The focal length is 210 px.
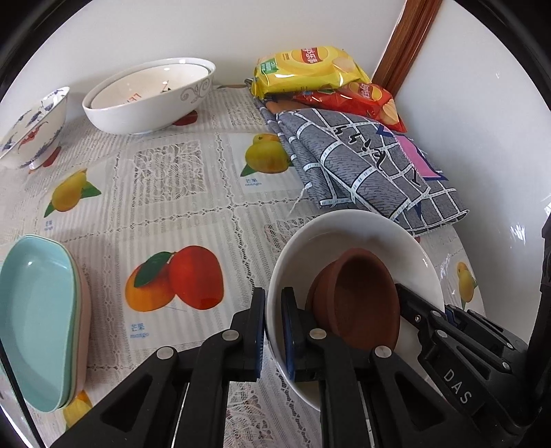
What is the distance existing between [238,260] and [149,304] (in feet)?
0.269

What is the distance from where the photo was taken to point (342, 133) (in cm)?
22.7

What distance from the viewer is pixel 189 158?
20.8cm

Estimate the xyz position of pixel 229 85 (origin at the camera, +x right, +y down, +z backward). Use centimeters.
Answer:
(-8.0, -29.1, -31.8)

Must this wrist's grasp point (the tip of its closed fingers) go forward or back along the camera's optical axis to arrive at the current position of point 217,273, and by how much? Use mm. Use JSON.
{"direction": "forward", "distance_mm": 32}

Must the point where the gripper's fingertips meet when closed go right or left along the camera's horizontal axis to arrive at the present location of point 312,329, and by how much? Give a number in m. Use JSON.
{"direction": "right", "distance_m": 0.017}

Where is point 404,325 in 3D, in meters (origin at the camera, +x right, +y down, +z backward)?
(0.096, 0.062, -0.122)

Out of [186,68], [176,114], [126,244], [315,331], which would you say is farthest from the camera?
[186,68]

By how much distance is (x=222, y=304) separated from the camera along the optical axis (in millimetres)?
152

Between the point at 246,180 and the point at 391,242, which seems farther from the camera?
the point at 246,180

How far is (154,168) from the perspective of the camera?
7.66 inches

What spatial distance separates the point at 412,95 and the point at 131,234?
62.3cm

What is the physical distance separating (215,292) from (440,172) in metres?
0.373

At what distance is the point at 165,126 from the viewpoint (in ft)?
0.735

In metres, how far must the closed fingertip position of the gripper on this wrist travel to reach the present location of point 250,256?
0.052

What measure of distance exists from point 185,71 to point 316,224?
0.336 meters

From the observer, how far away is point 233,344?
0.072 m

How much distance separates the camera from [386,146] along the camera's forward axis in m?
0.245

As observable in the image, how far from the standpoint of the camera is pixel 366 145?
0.231 meters

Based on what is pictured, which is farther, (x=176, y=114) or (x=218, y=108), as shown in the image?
(x=218, y=108)

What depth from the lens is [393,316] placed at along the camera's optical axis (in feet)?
0.380

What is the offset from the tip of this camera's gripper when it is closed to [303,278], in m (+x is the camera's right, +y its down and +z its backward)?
(0.018, -0.013, 0.015)

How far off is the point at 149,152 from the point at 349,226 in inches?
8.71

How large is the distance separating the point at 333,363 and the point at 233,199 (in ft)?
0.553

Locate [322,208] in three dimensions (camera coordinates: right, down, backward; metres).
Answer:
(0.052, -0.032, -0.211)

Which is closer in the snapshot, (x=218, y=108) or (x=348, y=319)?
(x=348, y=319)

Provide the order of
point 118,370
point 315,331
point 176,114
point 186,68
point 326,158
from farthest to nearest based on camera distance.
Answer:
point 186,68, point 176,114, point 326,158, point 118,370, point 315,331
